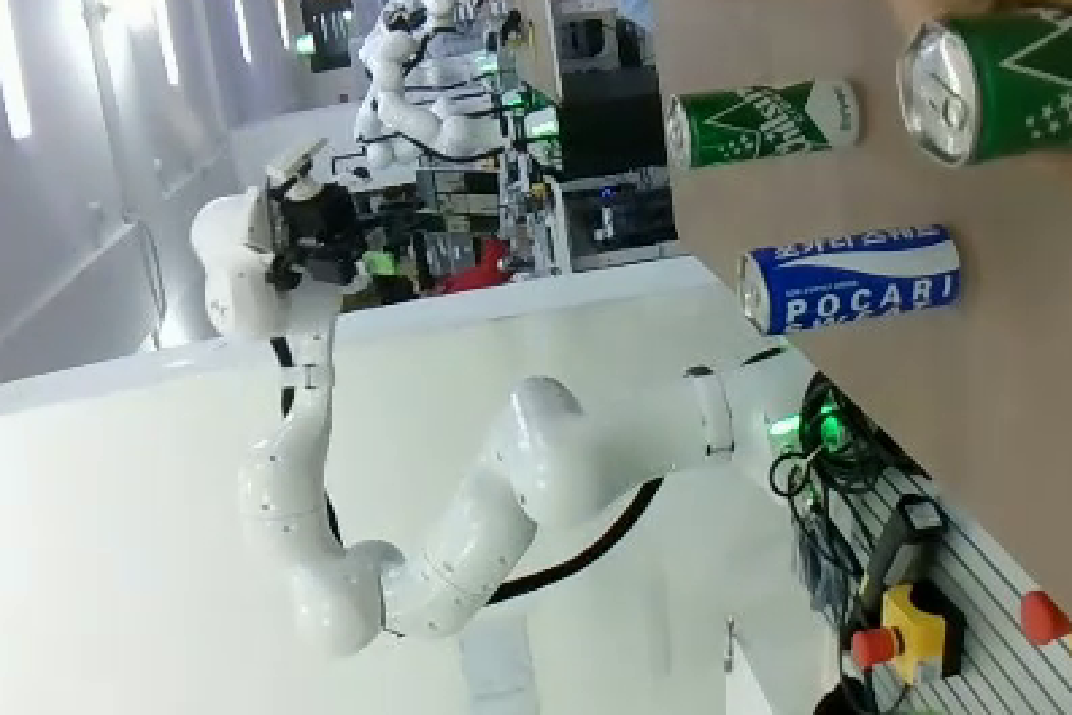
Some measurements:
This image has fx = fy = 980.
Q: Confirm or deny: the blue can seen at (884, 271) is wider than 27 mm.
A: yes
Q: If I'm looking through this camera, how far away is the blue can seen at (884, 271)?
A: The depth is 538 mm.
